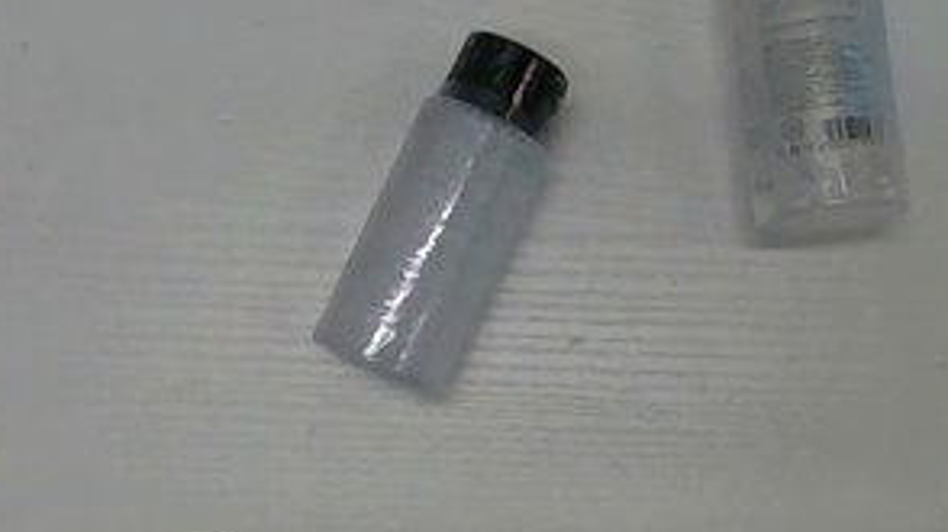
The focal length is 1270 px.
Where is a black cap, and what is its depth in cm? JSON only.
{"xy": [501, 78], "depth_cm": 31.5}
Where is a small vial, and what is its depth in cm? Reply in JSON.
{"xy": [459, 195], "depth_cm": 31.3}
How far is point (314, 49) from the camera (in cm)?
33.9
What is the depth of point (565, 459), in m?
0.342
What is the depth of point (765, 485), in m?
0.347
